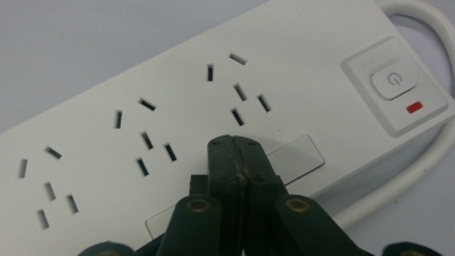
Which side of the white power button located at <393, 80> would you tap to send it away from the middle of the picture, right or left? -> left
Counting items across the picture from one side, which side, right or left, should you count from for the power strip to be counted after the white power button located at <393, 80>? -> right
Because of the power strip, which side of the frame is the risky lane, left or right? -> right
